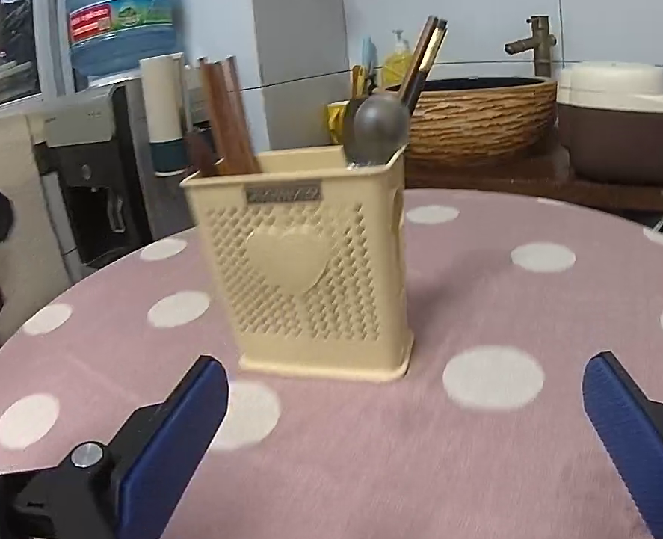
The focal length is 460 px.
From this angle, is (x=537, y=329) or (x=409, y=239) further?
(x=409, y=239)

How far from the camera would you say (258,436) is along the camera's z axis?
11.50 inches

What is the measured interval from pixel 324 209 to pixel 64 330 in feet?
1.196

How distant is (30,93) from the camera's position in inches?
36.85

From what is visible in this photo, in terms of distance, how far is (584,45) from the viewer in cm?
89.5

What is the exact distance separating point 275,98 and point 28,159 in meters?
0.639

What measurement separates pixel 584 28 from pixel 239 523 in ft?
3.840

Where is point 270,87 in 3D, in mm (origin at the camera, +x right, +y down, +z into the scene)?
(-144, -394, 951)

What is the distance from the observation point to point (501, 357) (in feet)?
1.058

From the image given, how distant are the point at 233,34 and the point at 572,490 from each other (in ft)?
3.304

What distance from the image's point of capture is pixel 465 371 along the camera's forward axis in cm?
31.7

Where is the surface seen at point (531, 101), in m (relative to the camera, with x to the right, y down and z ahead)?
(0.346, -0.295, 0.713)

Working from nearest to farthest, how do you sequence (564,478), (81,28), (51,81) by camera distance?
(564,478), (81,28), (51,81)

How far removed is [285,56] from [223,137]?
748 mm

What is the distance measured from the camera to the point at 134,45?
0.838 m

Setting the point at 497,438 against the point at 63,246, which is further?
the point at 63,246

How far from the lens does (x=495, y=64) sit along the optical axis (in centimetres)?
103.0

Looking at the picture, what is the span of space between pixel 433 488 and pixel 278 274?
16.6cm

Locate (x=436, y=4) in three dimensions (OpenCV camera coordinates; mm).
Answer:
(255, -684, 1028)

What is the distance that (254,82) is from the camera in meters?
0.933

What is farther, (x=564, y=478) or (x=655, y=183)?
(x=655, y=183)

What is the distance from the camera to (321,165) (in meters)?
0.332

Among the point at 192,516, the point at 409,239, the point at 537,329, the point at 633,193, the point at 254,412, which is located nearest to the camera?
the point at 192,516
